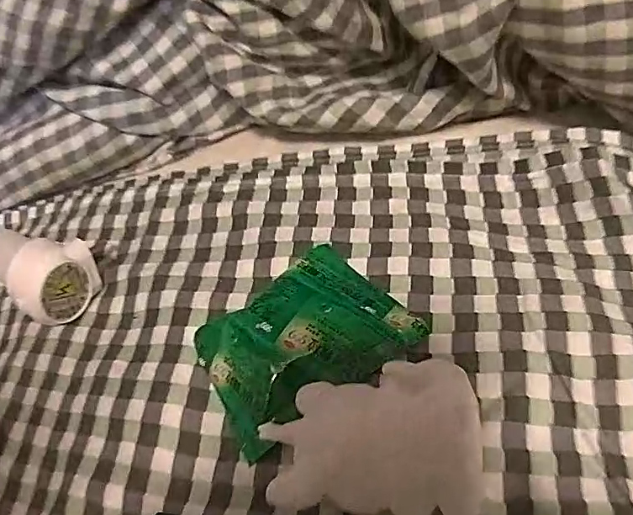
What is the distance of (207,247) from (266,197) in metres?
0.043

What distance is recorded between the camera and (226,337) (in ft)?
0.708

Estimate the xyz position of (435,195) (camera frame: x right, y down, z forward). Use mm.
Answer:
(60, -33, 262)

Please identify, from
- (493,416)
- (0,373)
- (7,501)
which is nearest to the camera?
(493,416)

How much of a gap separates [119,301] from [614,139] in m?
0.273

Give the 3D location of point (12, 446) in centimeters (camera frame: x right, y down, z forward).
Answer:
(-15.8, 8.3, 21.8)

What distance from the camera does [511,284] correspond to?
0.215m

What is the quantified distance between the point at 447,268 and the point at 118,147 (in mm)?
242

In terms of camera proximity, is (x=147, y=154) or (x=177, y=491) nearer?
(x=177, y=491)

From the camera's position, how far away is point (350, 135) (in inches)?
12.51

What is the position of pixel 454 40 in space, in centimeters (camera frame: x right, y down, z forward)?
(6.2, -10.9, 23.3)

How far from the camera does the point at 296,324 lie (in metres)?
0.204

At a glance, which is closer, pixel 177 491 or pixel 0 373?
pixel 177 491

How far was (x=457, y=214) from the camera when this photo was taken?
0.251m

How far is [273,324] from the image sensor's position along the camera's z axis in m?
0.205

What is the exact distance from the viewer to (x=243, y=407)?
0.661 ft

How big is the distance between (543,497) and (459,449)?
0.141 ft

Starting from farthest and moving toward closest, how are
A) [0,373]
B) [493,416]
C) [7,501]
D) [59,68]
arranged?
[59,68] > [0,373] > [7,501] > [493,416]

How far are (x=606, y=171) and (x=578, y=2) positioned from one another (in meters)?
0.084

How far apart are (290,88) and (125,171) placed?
0.434ft

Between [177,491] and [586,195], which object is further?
[586,195]

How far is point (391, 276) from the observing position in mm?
233

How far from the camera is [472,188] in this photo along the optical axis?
0.260m
